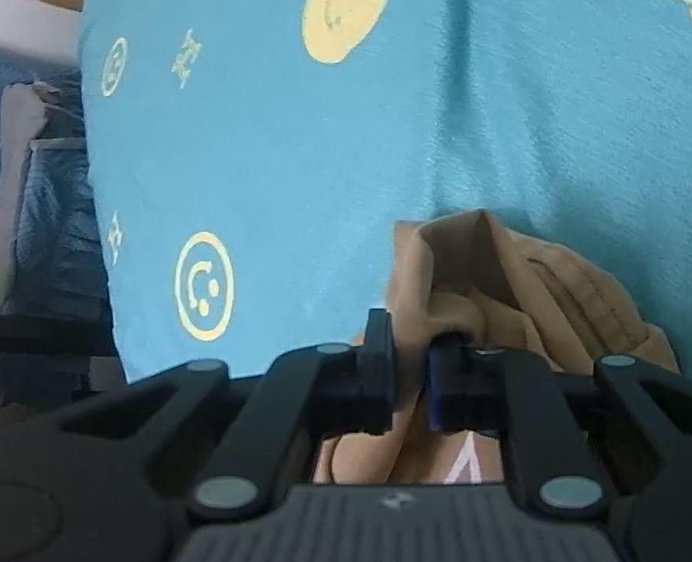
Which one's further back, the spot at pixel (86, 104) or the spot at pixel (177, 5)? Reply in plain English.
Of the spot at pixel (86, 104) and the spot at pixel (177, 5), the one with the larger depth is the spot at pixel (86, 104).

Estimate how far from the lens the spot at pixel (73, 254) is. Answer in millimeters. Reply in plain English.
The range from the camera to the spot at pixel (73, 254) is 1086 mm.

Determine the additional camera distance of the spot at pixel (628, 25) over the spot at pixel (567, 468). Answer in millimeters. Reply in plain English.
The distance from the camera to the spot at pixel (628, 25) exceeds that to the spot at pixel (567, 468) by 111 mm.

